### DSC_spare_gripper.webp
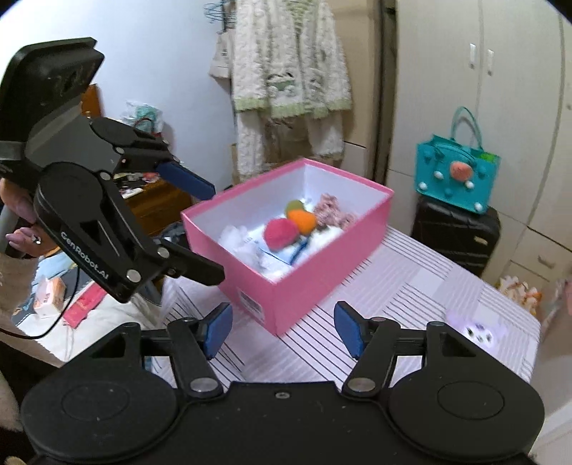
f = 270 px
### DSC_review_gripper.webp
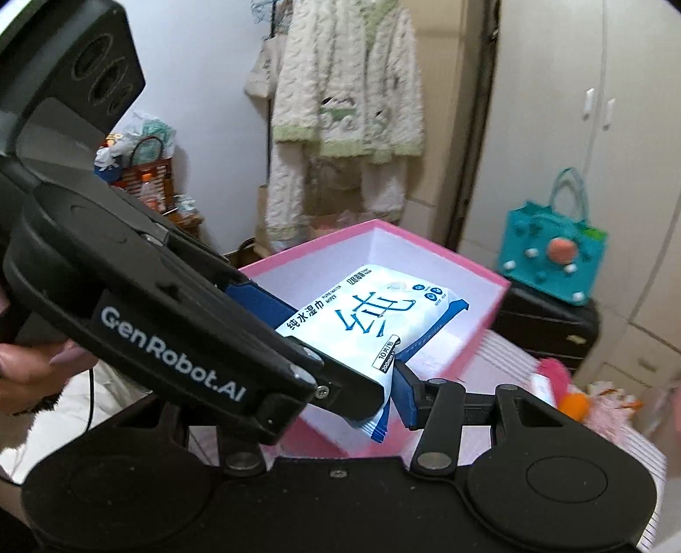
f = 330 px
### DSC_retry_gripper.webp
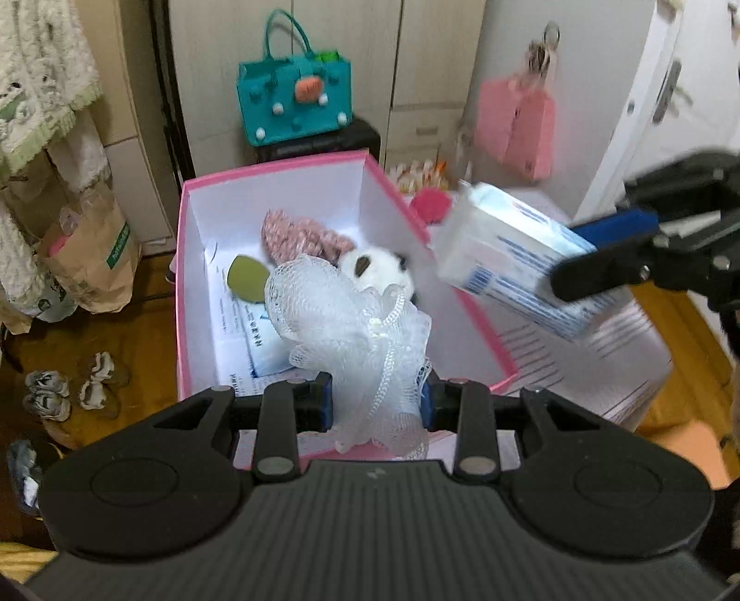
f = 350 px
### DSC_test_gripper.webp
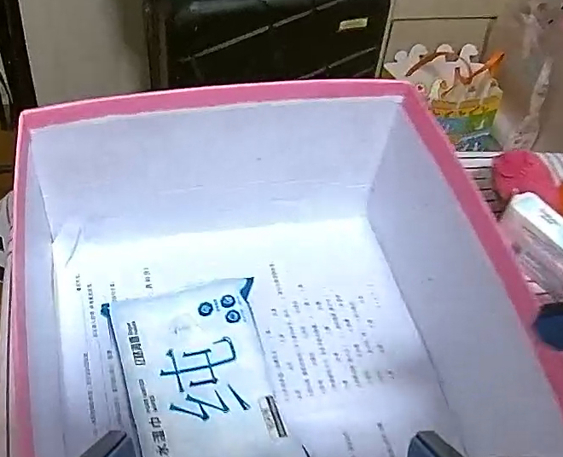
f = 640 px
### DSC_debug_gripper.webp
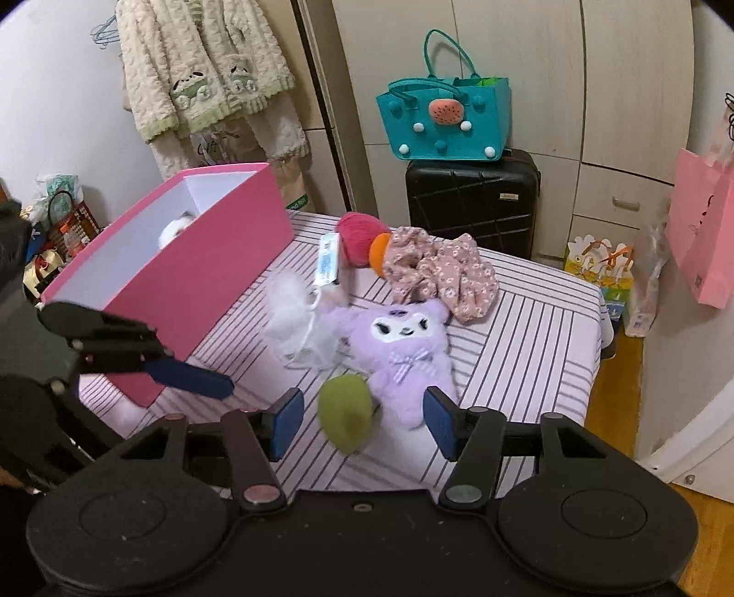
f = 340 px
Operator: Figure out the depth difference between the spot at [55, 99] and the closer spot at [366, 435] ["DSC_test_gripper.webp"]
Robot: Just about 76.9 cm.
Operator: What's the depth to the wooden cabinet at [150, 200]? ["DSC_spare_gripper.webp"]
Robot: About 105.2 cm from the camera.
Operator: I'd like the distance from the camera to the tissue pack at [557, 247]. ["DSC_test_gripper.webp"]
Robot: The camera is 35.9 cm from the tissue pack at [557, 247].
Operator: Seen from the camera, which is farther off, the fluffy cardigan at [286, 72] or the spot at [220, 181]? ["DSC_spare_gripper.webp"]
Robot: The farther one is the spot at [220, 181].
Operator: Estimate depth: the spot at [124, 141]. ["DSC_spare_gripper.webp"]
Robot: Around 16.3 cm.
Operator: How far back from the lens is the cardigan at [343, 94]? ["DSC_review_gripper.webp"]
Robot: Maybe 83.4 cm.
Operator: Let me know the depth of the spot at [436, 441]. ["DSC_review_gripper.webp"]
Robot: It's roughly 6.8 cm from the lens.
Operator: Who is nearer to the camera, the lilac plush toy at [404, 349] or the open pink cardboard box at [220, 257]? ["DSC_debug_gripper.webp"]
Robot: The lilac plush toy is closer to the camera.
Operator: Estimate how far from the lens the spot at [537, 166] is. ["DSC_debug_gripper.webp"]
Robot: That's 82.8 cm.
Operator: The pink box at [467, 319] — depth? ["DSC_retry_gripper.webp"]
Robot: Maybe 24.2 cm.
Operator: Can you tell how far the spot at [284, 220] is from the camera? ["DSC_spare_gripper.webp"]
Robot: Somewhere near 42.7 cm.
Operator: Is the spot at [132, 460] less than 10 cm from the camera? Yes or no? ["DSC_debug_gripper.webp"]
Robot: yes
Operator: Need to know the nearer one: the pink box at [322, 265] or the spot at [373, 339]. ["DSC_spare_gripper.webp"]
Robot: Closer: the spot at [373, 339]
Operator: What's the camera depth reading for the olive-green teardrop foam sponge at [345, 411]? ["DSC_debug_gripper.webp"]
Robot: Its depth is about 21.5 cm.
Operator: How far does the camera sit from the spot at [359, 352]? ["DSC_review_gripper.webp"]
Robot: About 15.4 cm.
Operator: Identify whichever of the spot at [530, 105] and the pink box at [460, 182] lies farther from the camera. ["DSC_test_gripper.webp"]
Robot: That's the spot at [530, 105].
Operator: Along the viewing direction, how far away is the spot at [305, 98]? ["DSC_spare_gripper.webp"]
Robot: About 96.7 cm from the camera.
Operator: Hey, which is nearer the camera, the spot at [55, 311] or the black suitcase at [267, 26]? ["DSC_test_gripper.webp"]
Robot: The nearer one is the spot at [55, 311].
